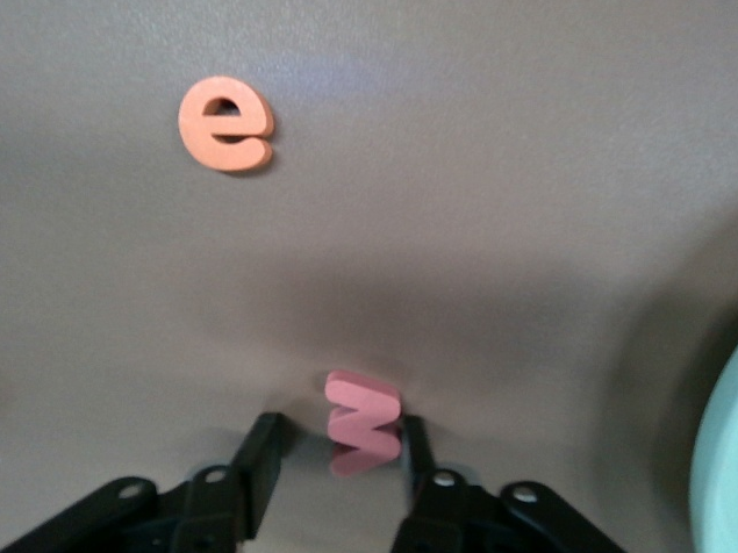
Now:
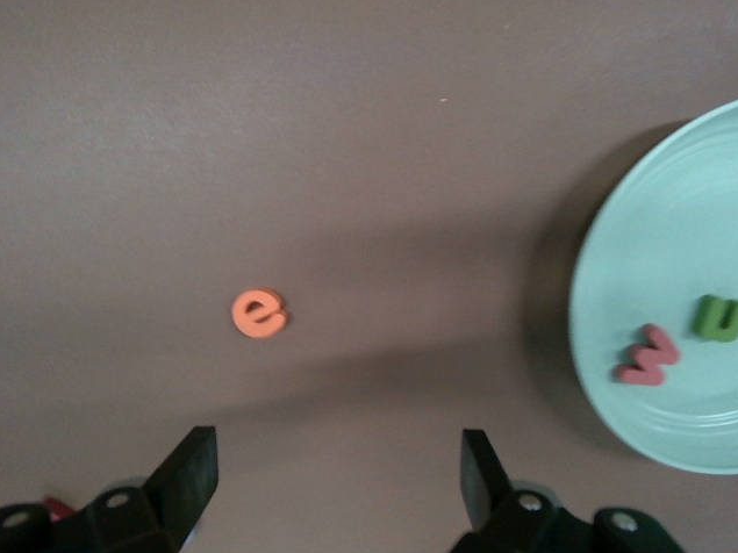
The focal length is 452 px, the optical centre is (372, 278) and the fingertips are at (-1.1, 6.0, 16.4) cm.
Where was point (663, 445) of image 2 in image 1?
out of view
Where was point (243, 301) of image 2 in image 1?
[209, 91]
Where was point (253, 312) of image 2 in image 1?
[218, 119]
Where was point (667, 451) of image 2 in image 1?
out of view
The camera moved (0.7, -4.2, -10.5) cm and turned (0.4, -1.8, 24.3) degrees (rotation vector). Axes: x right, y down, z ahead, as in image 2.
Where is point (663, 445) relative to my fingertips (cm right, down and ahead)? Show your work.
In image 1: out of view, so can't triangulate
Estimated depth: about 24.9 cm
Right of the camera: about 16.2 cm
Down from the camera: about 9.4 cm
Offset = (right, down, depth) - fingertips = (16.2, 9.4, 24.9) - (-1.1, 6.0, 16.4) = (17.3, 3.4, 8.5) cm
Is that point where the fingertips would close? no
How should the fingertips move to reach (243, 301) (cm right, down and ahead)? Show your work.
In image 1: (209, 91)
Lens distortion: small
Without the rotation = (209, 91) rotated by (-0.4, 1.8, -24.3) degrees = (164, 176)
Disparity in y = 176 - 301 = -125 px
Pixels from centre = 176 - 278 = -102 px
Depth = (focal length * move down - pixels from centre * move ahead) / disparity = (452 * (-4.2) - (-102) * (-10.5)) / (-125) = (-1898.4 - 1071) / (-125) = -2969.4 / (-125) = 23.8 cm
Right of the camera = (x - centre x) * depth / focal length = (243 - 372) * 23.8 / 452 = -6.8 cm
Down from the camera = (y - centre y) * depth / focal length = (301 - 278) * 23.8 / 452 = 1.2 cm
Offset = (right, down, depth) - fingertips = (-6.8, 1.2, 23.8) - (-1.1, 6.0, 16.4) = (-5.7, -4.8, 7.4) cm
Is that point where the fingertips would close? no
